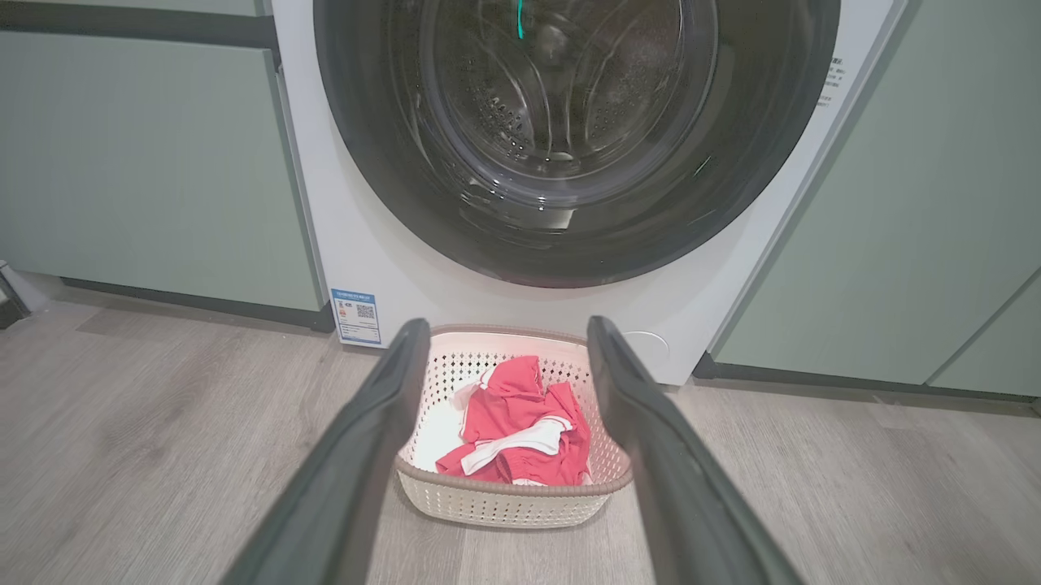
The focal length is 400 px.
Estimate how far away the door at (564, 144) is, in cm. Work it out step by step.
Physical size ≈ 49.3 cm
Edge pixels: (345, 144), (795, 144)
Size in pixels = 795 - 345 = 450 px
Depth = focal length × physical size / size in pixels = 400 × 49.3 / 450 = 43.8 cm
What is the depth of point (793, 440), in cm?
70.5
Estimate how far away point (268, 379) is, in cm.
68.1
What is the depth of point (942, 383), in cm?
71.9
